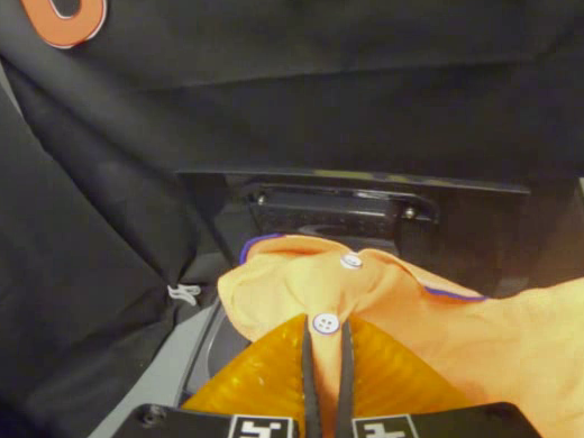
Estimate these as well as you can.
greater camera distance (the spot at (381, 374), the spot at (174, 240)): The spot at (174, 240)
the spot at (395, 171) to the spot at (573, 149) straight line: 0.380 metres
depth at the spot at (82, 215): 0.971 metres
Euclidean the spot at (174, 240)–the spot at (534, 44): 1.214 metres
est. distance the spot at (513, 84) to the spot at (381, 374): 0.581 metres
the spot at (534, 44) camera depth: 0.391 metres
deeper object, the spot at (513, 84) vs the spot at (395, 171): The spot at (395, 171)
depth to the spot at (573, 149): 0.536 metres
